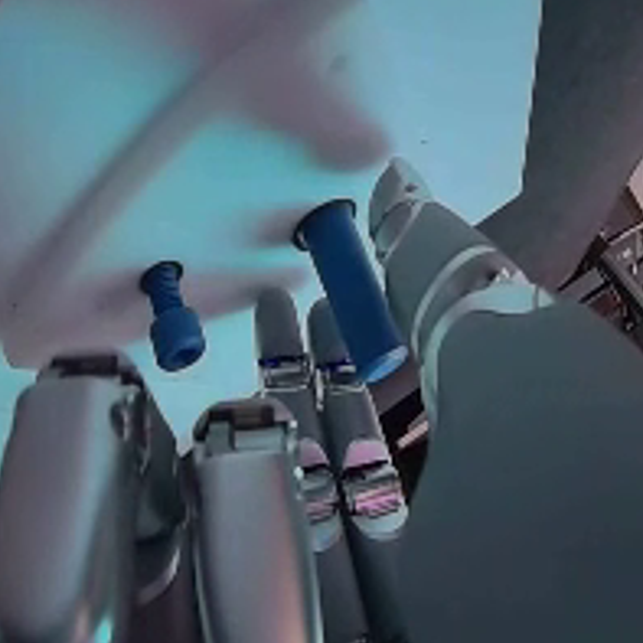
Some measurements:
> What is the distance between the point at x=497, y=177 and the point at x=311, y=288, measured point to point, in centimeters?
Around 9 cm
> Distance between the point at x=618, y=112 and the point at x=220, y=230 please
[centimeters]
Around 21 cm
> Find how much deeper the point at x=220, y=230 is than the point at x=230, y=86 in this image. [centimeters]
Around 3 cm
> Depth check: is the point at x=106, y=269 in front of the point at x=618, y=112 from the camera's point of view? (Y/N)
Y
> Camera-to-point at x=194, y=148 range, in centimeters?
Around 9 cm
